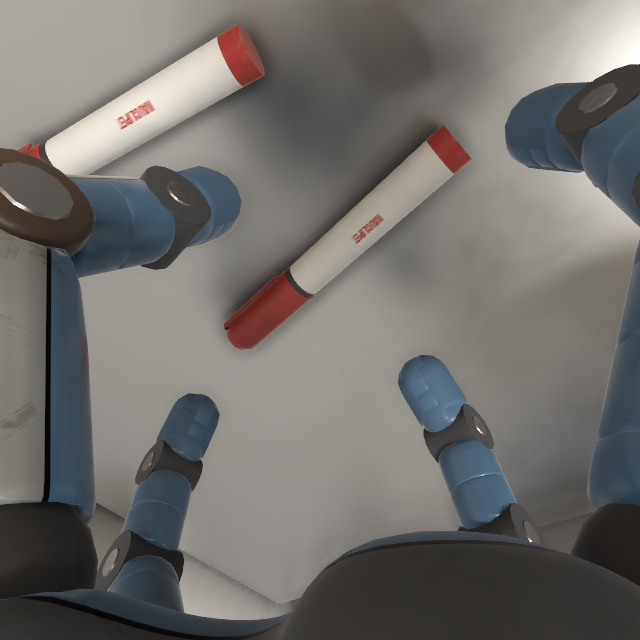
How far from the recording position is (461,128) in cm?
17.7

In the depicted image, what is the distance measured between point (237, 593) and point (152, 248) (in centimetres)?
41.7

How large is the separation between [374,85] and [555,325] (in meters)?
0.151

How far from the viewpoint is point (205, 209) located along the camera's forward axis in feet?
0.403

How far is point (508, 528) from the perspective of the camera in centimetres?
14.6

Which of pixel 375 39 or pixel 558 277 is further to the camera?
pixel 558 277

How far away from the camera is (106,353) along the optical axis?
0.825 ft

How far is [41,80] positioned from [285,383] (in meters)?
0.178

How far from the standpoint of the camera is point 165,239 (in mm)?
111

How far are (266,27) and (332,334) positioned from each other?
0.139m

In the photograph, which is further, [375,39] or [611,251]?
[611,251]

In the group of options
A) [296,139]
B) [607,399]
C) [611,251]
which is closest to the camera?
[607,399]

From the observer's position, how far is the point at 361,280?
220 millimetres

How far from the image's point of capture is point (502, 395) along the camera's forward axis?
0.871 ft

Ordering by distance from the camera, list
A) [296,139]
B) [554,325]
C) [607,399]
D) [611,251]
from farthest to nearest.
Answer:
[554,325]
[611,251]
[296,139]
[607,399]

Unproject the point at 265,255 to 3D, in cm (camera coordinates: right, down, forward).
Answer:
(-2.6, -3.0, 21.2)

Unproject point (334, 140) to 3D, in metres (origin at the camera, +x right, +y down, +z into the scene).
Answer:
(0.006, -0.071, 0.180)

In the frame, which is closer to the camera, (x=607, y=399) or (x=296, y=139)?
(x=607, y=399)

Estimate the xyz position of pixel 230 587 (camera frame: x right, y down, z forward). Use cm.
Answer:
(-8.3, 24.7, 41.8)

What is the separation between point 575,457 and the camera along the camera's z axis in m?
0.299

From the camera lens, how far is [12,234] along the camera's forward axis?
74mm

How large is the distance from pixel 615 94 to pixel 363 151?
9.8 centimetres

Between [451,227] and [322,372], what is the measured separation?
0.107 m
